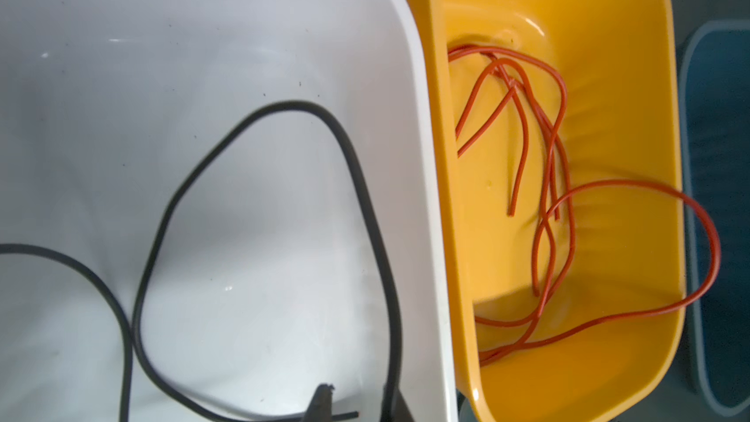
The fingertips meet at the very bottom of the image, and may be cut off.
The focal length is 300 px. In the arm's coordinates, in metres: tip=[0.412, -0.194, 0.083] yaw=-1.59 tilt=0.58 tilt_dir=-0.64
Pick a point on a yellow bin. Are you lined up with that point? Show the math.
Yellow bin: at (597, 25)
Spot straight below the gripper: (306, 335)
Error right in the image ≈ 0.181 m
Error up in the image ≈ 0.174 m
Image right, in the arm's axes = (cos(yaw), sin(yaw)) = (cos(-1.59), sin(-1.59)) = (-0.019, -1.000)
Image up, in the arm's axes = (-sin(yaw), cos(yaw)) = (1.000, -0.019)
Move = error right · image right + error up · image up = 0.181 · (-0.019, -1.000) + 0.174 · (1.000, -0.019) = (0.171, -0.184) m
New position = tip + move = (0.412, -0.194) + (0.171, -0.184) = (0.583, -0.378) m
Distance to move = √(0.171² + (-0.184)²) = 0.251 m
Lined up (within 0.02 m)? 0.251 ≥ 0.02, so no
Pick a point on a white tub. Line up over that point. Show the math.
White tub: at (97, 79)
Spot straight below the gripper: (306, 335)
Error right in the image ≈ -0.087 m
Error up in the image ≈ 0.111 m
Image right, in the arm's axes = (cos(yaw), sin(yaw)) = (cos(-1.59), sin(-1.59)) = (-0.019, -1.000)
Image up, in the arm's axes = (-sin(yaw), cos(yaw)) = (1.000, -0.019)
Move = error right · image right + error up · image up = -0.087 · (-0.019, -1.000) + 0.111 · (1.000, -0.019) = (0.113, 0.085) m
New position = tip + move = (0.412, -0.194) + (0.113, 0.085) = (0.525, -0.109) m
Distance to move = √(0.113² + 0.085²) = 0.141 m
Lined up before moving (within 0.02 m)? 0.141 ≥ 0.02, so no
